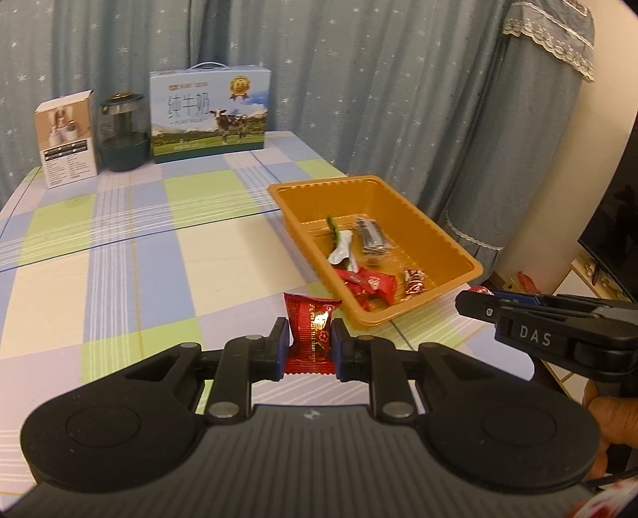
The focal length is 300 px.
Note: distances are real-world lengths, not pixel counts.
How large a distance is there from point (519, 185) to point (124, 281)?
1.421 metres

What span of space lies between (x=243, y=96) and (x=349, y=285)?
506mm

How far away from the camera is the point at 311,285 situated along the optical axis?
39.5cm

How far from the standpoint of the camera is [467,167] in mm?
1285

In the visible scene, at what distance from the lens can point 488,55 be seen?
955 mm

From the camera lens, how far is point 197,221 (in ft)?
1.511

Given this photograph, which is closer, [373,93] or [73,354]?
[73,354]

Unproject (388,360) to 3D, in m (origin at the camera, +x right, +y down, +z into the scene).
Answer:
(0.024, 0.033, 0.084)

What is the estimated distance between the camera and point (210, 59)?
69.3 centimetres

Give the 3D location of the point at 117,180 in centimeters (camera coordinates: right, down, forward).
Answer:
(-41.3, -15.2, 52.6)

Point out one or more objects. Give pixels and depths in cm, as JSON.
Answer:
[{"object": "red wrapper", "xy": [315, 331], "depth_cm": 15.0}]

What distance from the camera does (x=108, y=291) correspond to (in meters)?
0.324

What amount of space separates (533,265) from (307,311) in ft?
5.615

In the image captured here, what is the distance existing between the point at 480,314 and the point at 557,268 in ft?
5.143

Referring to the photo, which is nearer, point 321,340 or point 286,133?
point 321,340

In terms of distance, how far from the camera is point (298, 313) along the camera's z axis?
0.157m

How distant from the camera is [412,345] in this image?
338 millimetres

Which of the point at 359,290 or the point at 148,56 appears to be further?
the point at 148,56
